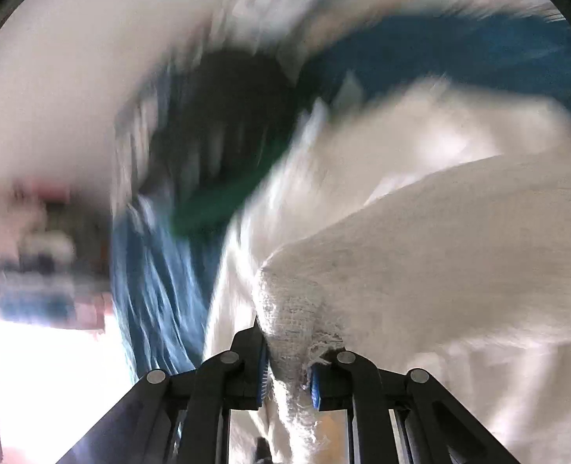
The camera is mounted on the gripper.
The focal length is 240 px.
[INFO] can see the dark green garment: 1
[INFO] black garment pixel: 229,97
[INFO] Euclidean distance the point at 442,133 to the point at 418,169: 0.047 meters
[INFO] the point at 421,245 observed depth: 0.143 meters
